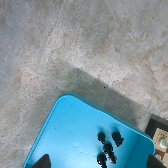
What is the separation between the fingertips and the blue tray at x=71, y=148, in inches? 6.2 in
